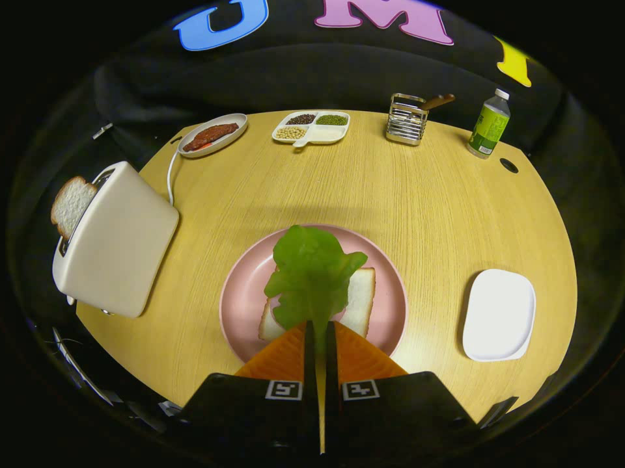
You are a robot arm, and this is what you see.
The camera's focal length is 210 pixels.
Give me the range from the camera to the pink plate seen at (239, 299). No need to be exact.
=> 9 in
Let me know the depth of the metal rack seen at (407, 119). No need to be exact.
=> 13 in
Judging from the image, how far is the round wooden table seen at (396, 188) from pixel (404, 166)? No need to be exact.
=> 3 in
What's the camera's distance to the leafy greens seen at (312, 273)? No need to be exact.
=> 7 in
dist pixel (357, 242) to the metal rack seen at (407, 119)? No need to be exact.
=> 12 in
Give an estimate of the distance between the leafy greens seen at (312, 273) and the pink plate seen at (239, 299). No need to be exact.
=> 5 in
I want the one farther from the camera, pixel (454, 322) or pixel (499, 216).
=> Pixel (499, 216)
